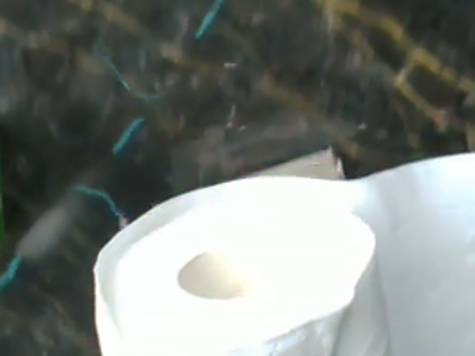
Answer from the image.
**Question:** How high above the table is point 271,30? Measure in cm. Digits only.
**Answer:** 0.0

